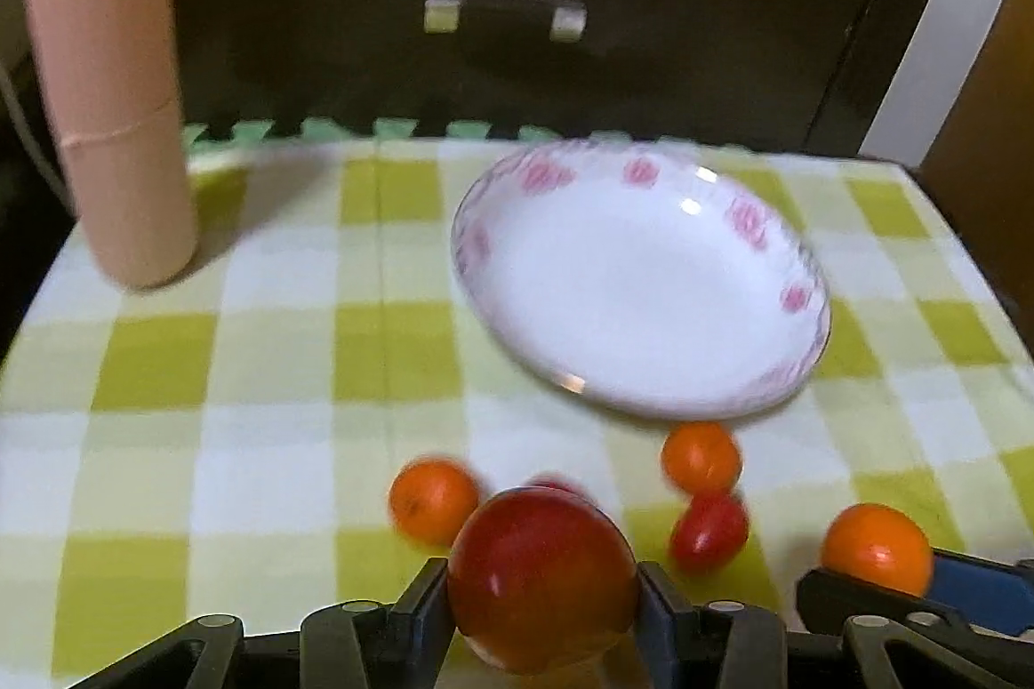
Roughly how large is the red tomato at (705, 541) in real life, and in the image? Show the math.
True size: about 3.4 cm
Edges: (686, 572), (734, 496)
Size in pixels = sqrt((734 - 686)^2 + (572 - 496)^2) = 90 px
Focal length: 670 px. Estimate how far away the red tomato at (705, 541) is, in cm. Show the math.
Depth = focal length * true size / size in pixels = 670 * 3.4 / 90 = 25.3 cm
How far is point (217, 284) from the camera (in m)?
0.29
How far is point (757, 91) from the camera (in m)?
0.39
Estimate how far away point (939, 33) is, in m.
0.72
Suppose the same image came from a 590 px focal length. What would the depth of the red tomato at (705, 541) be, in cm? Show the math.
Depth = focal length * true size / size in pixels = 590 * 3.4 / 90 = 22.3 cm
